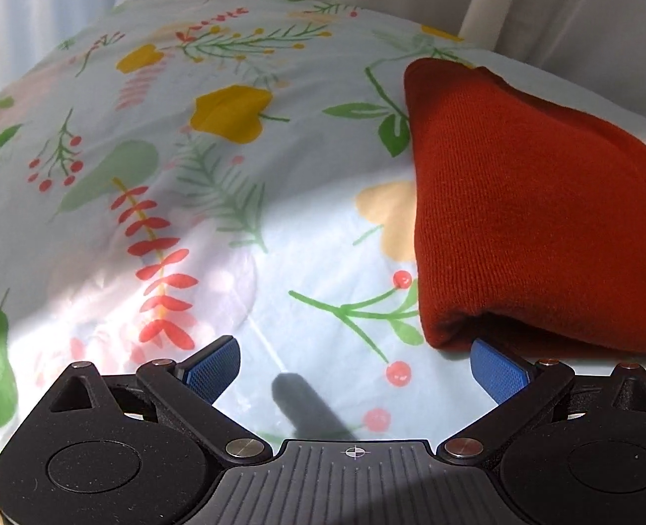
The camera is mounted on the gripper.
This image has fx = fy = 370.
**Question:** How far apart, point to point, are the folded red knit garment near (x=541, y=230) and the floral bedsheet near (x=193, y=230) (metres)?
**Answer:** ~0.198 meters

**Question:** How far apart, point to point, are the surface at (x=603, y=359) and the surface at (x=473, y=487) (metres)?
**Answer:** ~0.192 meters

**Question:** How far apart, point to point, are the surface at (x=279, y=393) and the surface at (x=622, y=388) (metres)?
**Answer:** ~0.144 meters

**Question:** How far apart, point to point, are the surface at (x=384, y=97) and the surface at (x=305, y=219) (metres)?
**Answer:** ~0.162 meters

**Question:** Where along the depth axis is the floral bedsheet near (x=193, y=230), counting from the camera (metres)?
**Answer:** ~0.220 meters

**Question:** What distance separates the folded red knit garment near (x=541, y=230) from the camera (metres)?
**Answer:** ~0.162 meters

